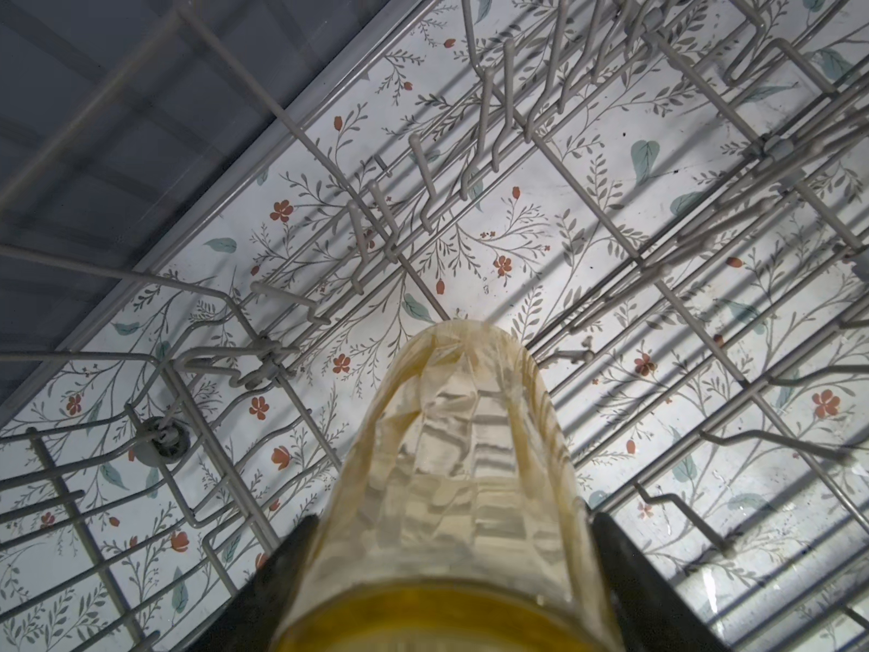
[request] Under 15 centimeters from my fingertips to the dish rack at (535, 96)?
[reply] No
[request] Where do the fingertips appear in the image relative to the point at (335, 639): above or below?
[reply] Above
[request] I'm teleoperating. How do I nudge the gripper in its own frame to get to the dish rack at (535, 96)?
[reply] Right 6.3 centimeters, up 10.8 centimeters, forward 24.8 centimeters
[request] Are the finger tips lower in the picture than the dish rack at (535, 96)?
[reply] Yes
